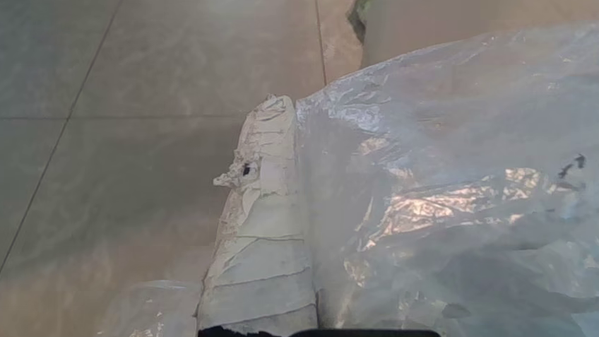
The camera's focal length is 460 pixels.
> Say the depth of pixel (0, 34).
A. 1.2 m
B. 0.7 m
A.
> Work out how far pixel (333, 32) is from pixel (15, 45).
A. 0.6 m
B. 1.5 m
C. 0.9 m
C.
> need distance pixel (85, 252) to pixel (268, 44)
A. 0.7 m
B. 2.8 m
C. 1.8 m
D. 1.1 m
A.
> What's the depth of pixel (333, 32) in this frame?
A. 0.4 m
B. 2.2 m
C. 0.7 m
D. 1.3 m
D.
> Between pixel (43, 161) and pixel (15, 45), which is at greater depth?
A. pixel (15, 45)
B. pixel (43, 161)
A.
